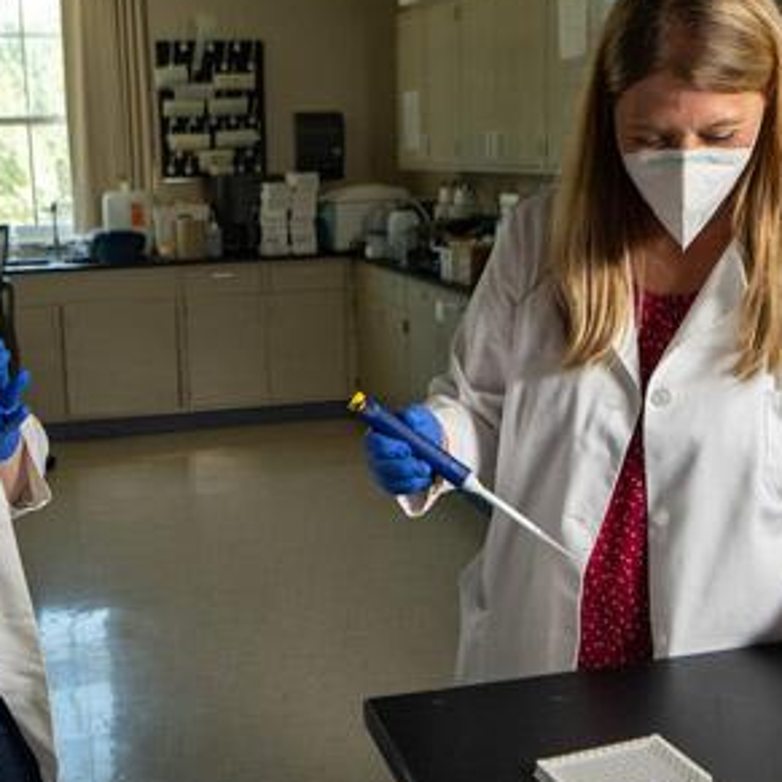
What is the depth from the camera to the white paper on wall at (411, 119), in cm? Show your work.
Opposite edges: (411, 89), (412, 149)
Real span across the view ≈ 29.3 cm
Span in pixels = √((412 - 411)² + (149 - 89)²) = 60 px
Focal length ≈ 1130 px
Depth = focal length · real span / span in pixels = 1130 · 29.3 / 60 = 551.8 cm
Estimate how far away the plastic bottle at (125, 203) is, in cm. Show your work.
Opposite edges: (124, 182), (124, 230)
Real span across the view ≈ 24.0 cm
Span in pixels = 230 - 182 = 48 px
Depth = focal length · real span / span in pixels = 1130 · 24.0 / 48 = 565.0 cm
